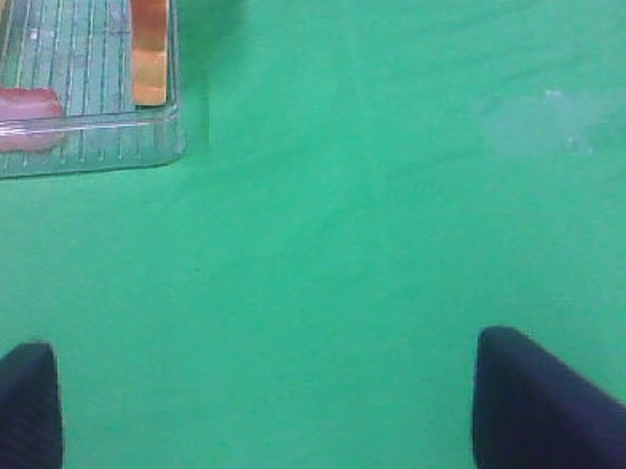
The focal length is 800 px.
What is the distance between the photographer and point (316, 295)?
0.407 m

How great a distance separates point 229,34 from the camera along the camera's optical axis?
1.705ft

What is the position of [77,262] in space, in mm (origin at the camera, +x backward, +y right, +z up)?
(-413, -123, -15)

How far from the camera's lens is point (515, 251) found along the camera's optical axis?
428mm

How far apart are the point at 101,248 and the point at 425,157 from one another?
0.623ft

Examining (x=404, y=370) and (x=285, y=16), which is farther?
(x=285, y=16)

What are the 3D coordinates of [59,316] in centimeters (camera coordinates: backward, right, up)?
(-39.5, -12.6, -4.1)

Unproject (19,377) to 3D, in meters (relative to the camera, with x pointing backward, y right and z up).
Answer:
(-0.101, -0.037, -0.018)

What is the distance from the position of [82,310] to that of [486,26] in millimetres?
319

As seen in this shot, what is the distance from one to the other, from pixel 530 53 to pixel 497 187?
0.382ft

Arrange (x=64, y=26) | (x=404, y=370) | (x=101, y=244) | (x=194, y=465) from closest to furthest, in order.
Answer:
(x=194, y=465) < (x=404, y=370) < (x=101, y=244) < (x=64, y=26)

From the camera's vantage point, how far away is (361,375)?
1.258 ft

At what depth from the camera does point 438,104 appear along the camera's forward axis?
0.488m

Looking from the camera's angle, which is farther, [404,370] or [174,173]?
[174,173]

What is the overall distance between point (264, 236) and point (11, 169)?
0.151 metres

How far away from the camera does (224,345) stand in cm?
39.0

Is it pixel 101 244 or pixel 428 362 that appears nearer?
pixel 428 362

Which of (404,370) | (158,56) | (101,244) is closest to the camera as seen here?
(404,370)

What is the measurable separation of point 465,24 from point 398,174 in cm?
14.0

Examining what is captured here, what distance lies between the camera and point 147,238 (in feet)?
1.389

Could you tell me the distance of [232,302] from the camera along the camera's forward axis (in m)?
0.403

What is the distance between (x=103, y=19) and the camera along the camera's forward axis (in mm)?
525

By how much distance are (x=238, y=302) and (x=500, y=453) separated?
29.6 centimetres
